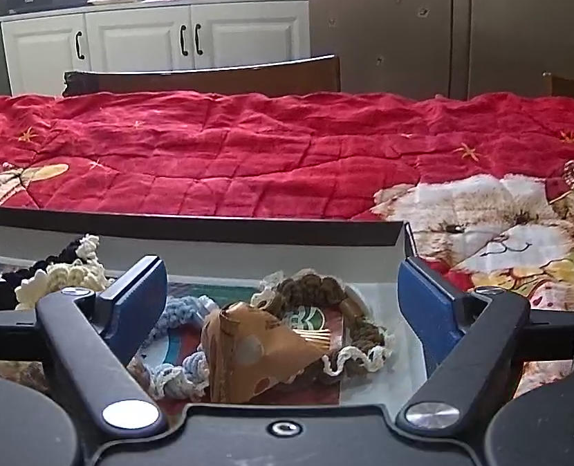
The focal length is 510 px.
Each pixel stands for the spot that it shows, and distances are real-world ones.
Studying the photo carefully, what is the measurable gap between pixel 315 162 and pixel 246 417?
38.9 cm

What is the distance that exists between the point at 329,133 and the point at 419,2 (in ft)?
3.025

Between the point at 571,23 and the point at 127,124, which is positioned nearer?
the point at 127,124

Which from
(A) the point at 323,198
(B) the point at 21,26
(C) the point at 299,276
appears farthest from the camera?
(B) the point at 21,26

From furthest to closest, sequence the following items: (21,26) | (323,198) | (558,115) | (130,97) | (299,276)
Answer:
(21,26) > (130,97) > (558,115) > (323,198) > (299,276)

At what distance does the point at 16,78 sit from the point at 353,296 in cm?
216.0

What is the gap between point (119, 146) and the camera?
0.491m

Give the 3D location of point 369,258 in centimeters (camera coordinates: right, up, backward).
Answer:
(4.5, -1.4, -28.3)

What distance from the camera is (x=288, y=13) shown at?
1631 mm

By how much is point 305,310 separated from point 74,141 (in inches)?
14.16

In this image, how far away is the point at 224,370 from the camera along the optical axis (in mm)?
191

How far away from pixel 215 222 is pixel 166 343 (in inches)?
3.05

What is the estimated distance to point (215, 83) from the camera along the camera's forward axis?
0.776 metres

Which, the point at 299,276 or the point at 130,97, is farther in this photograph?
the point at 130,97

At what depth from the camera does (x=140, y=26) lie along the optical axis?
1.725 meters

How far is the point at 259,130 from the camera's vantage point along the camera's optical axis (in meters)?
0.510

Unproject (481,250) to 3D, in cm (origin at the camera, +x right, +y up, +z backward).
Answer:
(12.4, -1.4, -31.5)

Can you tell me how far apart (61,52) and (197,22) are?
0.604 meters

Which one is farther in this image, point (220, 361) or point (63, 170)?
point (63, 170)

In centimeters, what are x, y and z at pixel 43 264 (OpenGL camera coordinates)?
(-14.1, -2.3, -27.8)

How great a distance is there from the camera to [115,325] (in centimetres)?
9.8

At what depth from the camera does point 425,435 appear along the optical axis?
0.059 metres

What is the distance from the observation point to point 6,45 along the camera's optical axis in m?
1.860
